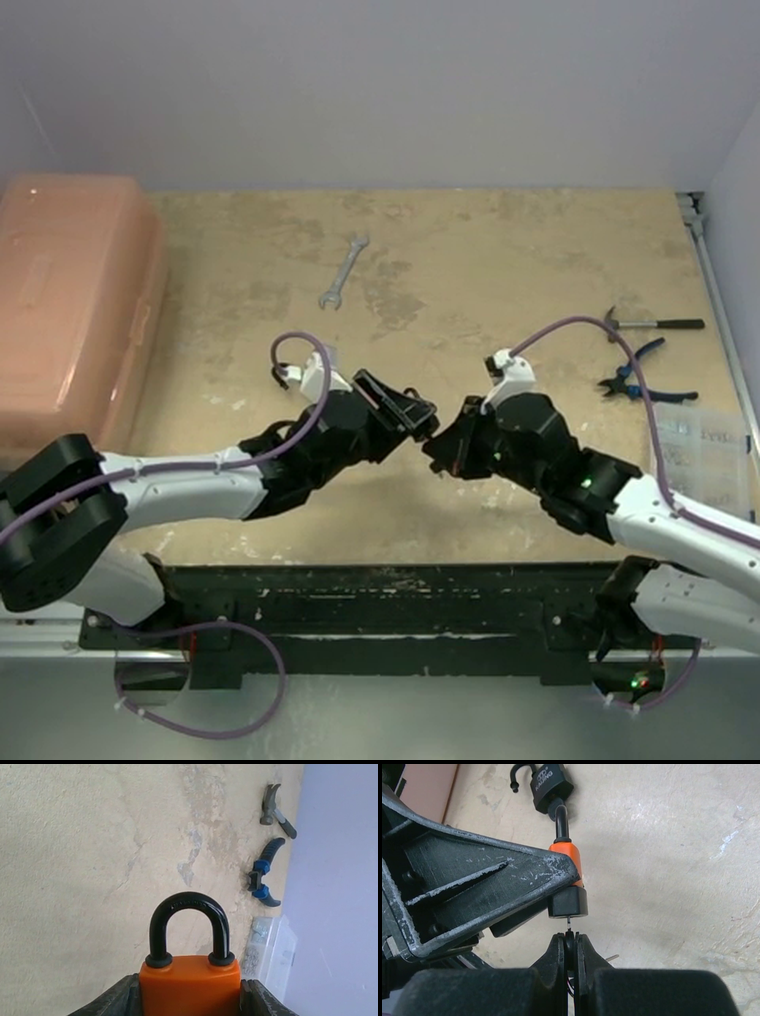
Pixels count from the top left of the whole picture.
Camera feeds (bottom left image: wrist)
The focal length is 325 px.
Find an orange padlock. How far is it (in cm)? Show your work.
Pixel: (190, 990)
Endpoints: (138, 977), (240, 974)
Span in the image = sqrt((240 - 138)^2 + (977 - 974)^2) = 102 px
True span ≈ 4.0 cm
Distance = focal length * true span / span in the image = 325 * 4.0 / 102 = 12.7 cm
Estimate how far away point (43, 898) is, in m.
0.197
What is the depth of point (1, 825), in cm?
16.9
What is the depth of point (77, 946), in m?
0.226
